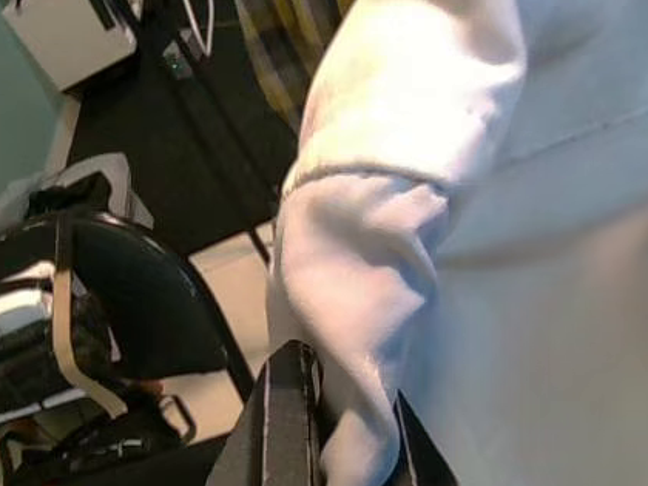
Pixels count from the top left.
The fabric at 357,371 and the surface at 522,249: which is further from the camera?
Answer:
the surface at 522,249
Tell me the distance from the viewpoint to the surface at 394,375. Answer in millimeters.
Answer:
77 millimeters
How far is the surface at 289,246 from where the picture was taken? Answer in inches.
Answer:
3.5 inches
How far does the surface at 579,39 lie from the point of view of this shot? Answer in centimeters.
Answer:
11.2 centimeters
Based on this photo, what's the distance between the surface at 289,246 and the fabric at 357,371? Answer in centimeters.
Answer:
2.2 centimeters
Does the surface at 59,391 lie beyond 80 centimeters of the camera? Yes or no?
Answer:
no
